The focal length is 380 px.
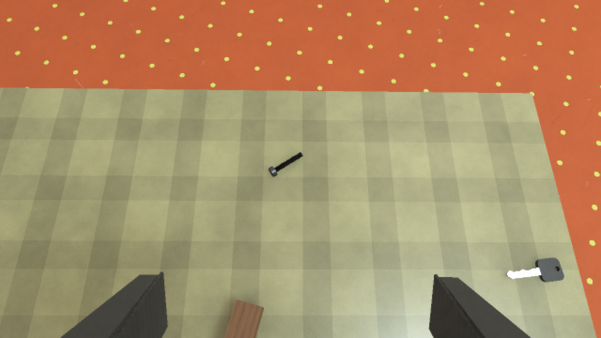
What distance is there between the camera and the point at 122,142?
35.6 cm

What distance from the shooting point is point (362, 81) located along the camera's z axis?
38.8cm

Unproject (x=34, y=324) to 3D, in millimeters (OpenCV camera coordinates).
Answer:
(-205, 120, 297)

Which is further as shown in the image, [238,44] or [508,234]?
[238,44]

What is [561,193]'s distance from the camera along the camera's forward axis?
13.65 inches

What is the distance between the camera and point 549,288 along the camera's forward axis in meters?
0.314

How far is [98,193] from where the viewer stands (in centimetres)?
33.7

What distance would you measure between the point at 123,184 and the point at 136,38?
0.164 meters

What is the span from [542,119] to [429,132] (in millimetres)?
114

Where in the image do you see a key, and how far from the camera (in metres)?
[542, 270], 0.315 metres

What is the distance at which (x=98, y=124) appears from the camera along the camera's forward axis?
362mm

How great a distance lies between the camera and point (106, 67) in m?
0.388

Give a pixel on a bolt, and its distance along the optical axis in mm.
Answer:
(284, 164), 343 mm

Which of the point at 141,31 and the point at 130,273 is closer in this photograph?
the point at 130,273

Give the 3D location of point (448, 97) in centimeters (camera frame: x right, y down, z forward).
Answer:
(14.7, -7.1, 38.1)

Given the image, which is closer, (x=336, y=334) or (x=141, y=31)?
(x=336, y=334)

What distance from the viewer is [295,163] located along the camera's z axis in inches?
13.82

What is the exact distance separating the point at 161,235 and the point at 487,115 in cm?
32.2

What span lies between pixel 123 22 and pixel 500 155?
1.331ft
